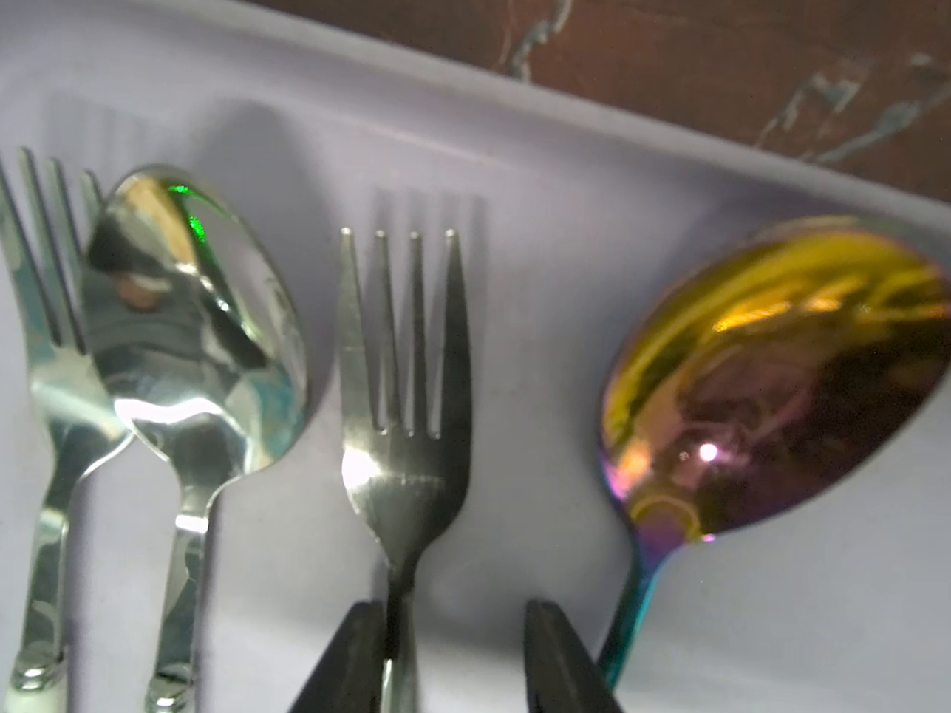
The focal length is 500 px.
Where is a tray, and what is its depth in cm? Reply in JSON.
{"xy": [924, 637], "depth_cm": 8.8}
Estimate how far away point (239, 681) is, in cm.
10.7
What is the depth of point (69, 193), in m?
0.085
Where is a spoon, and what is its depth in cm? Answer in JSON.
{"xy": [796, 350], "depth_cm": 6.2}
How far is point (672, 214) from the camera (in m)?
0.074
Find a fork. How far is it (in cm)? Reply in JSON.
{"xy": [72, 403], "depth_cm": 9.3}
